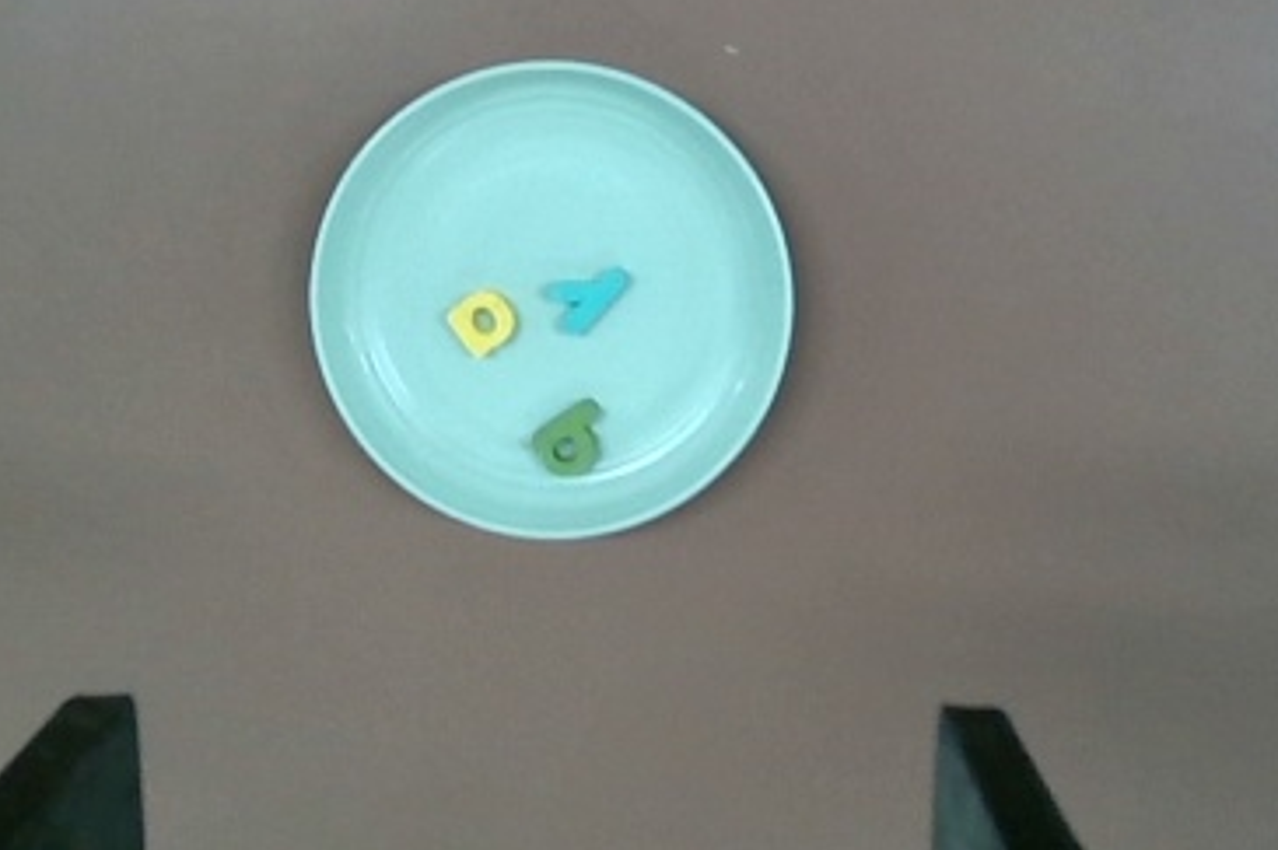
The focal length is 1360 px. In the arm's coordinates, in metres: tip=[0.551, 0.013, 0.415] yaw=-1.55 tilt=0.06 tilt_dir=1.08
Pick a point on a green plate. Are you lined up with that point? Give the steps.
Green plate: at (404, 152)
Spot straight below the gripper: (658, 301)
Gap right in the picture ≈ -0.104 m
Gap up in the picture ≈ 0.064 m
Picture right, in the arm's axes = (cos(yaw), sin(yaw)) = (cos(-1.55), sin(-1.55)) = (0.021, -1.000)
Picture up, in the arm's axes = (-sin(yaw), cos(yaw)) = (1.000, 0.021)
Move = gap right × picture right + gap up × picture up = -0.104 × (0.021, -1.000) + 0.064 × (1.000, 0.021) = (0.062, 0.105) m
Goal = tip + move = (0.551, 0.013) + (0.062, 0.105) = (0.613, 0.118) m
Distance to move = √(0.062² + 0.105²) = 0.122 m
Lined up (within 0.02 m)? 0.122 ≥ 0.02, so no
